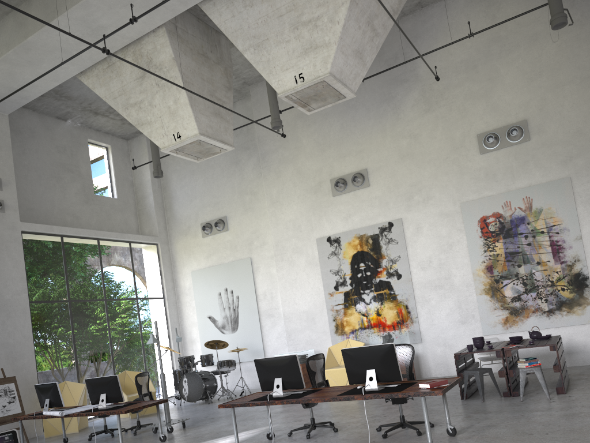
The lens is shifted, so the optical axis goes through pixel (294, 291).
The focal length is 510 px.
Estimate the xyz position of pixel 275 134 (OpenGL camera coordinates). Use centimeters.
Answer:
(-55, 435, -1396)

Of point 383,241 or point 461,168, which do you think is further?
point 383,241

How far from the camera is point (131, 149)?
55.0 feet

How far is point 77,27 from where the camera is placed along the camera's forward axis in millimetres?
9558

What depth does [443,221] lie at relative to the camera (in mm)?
11692

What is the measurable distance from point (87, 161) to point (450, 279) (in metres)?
11.1

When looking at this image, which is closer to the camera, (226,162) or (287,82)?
(287,82)

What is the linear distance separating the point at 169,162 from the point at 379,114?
24.4 ft

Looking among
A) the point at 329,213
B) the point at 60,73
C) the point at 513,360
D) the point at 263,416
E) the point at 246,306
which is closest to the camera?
the point at 513,360

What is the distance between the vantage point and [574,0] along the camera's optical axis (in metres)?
10.3

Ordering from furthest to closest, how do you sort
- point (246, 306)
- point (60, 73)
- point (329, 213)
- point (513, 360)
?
point (246, 306) → point (329, 213) → point (60, 73) → point (513, 360)

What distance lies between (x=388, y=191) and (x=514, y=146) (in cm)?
293

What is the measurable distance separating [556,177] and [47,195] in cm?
1271

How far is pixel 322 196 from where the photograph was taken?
13.3 m

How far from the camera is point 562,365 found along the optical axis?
821 cm

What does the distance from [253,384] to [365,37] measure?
31.8 ft

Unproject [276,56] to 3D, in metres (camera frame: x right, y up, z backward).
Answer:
(-0.34, 4.31, -9.26)

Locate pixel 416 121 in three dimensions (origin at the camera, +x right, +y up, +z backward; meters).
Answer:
(2.88, 4.03, -11.98)

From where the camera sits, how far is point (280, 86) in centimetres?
941

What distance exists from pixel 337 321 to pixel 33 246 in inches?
975

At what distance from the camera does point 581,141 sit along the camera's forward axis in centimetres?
1029

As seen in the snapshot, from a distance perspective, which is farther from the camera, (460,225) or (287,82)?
(460,225)

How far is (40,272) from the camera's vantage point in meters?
30.0
